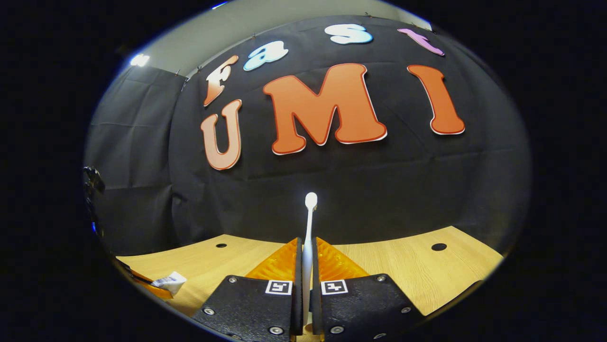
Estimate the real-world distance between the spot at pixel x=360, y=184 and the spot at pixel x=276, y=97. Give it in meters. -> About 0.41 m.
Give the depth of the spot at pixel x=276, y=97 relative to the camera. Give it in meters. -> Its depth is about 0.44 m.
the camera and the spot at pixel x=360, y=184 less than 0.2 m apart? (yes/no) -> no
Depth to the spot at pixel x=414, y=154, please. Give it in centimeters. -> Depth: 34 cm.
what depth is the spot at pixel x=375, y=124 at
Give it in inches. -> About 14 in from the camera.
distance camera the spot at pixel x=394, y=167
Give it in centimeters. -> About 37 cm.
